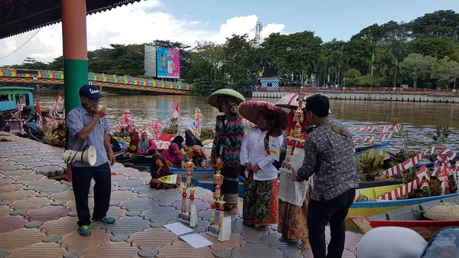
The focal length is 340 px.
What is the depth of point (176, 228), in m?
3.744
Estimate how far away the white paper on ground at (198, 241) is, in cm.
344.9
